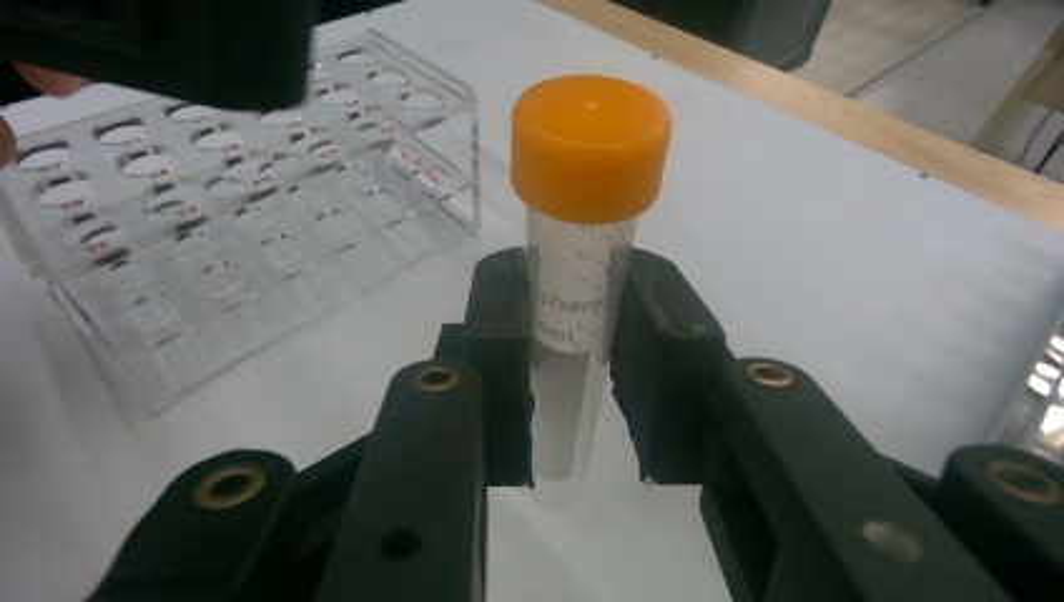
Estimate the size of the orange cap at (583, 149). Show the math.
Actual span: about 1.7 cm
Edge pixels: (513, 149), (666, 149)
Span in pixels = 666 - 513 = 153 px
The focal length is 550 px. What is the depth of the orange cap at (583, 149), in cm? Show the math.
Distance = focal length * actual span / span in pixels = 550 * 1.7 / 153 = 6.1 cm
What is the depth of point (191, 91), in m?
0.07
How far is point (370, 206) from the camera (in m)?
0.22
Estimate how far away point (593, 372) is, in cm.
9.2
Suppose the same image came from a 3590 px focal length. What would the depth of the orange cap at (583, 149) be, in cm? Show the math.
Distance = focal length * actual span / span in pixels = 3590 * 1.7 / 153 = 39.9 cm
